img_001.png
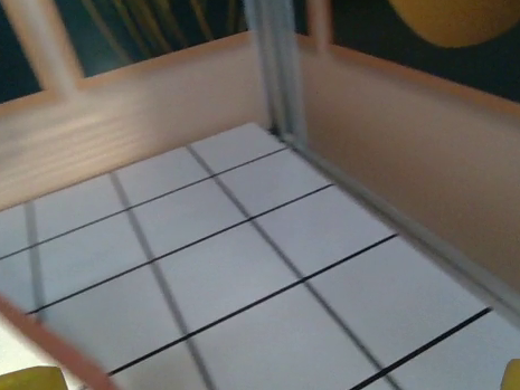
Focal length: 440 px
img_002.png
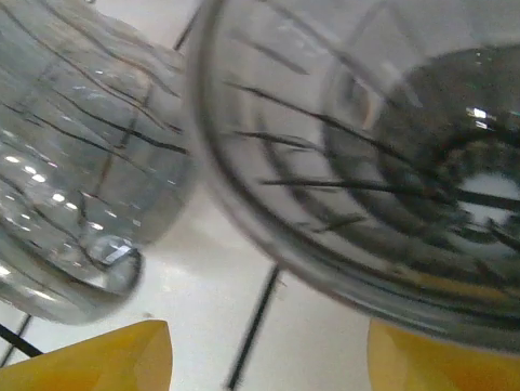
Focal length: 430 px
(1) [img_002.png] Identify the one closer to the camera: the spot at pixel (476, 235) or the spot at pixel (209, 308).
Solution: The spot at pixel (476, 235).
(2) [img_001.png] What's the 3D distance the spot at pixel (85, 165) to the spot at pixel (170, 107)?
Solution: 12.6 centimetres.
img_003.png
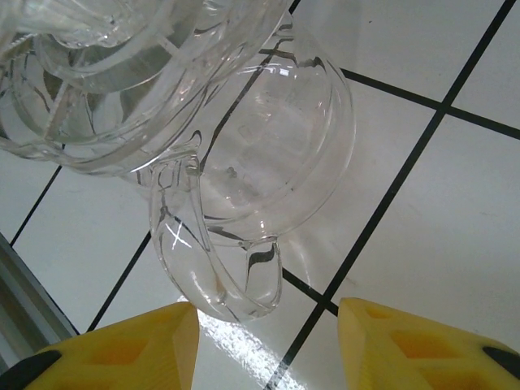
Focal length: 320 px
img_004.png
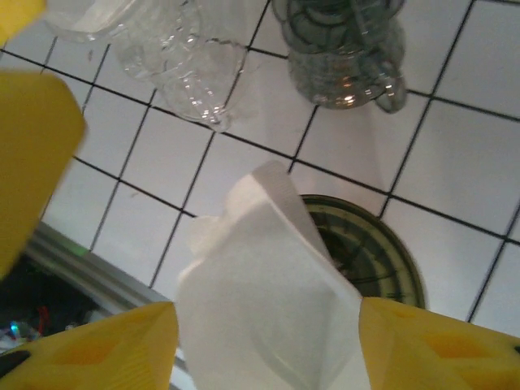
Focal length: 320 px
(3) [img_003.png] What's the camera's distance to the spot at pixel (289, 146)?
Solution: 17.8 centimetres.
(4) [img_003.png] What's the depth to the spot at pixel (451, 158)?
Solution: 13.4 centimetres.
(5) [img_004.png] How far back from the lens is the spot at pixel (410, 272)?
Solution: 14.6 centimetres.
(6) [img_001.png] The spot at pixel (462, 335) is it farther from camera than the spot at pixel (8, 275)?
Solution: No.
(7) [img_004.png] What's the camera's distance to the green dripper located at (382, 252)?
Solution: 15.7 centimetres.
